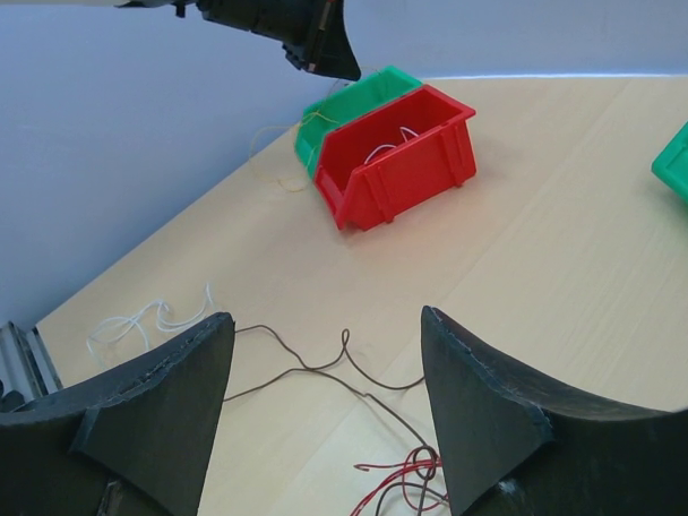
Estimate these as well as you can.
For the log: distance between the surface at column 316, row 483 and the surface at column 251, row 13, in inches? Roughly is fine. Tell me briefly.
I'd say 17 inches.
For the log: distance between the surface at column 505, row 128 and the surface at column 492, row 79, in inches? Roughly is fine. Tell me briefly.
I'd say 6 inches.
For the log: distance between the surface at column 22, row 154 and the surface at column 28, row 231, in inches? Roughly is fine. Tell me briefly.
I'd say 4 inches.
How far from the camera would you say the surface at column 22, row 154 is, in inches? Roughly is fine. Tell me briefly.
Close to 24 inches.
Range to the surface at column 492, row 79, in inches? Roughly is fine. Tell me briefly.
Somewhere near 27 inches.
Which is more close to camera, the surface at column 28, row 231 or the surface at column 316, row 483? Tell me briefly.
The surface at column 316, row 483 sits closer.
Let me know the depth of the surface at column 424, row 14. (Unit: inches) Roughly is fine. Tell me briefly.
Depth: 27 inches.
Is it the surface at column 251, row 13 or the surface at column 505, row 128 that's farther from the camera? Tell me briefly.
The surface at column 505, row 128 is further.
